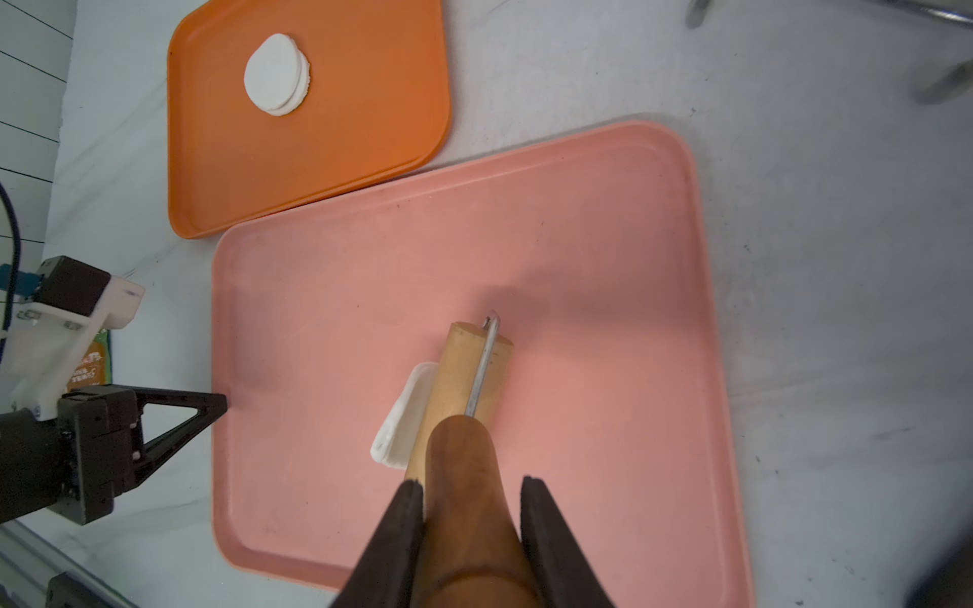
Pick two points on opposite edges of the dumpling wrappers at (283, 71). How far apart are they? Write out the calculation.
True span ≈ 6.1 cm
Endpoints: (253, 102), (302, 53)
Apparent span = √((302 − 253)² + (102 − 53)²) = 69 px
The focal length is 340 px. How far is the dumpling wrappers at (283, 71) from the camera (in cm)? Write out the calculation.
Depth = focal length × true span ÷ apparent span = 340 × 6.1 ÷ 69 = 30.1 cm
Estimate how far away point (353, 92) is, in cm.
27.8
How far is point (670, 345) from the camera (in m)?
0.191
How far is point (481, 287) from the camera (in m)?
0.230
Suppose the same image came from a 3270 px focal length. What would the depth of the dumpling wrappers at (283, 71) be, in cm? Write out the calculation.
Depth = focal length × true span ÷ apparent span = 3270 × 6.1 ÷ 69 = 289.1 cm
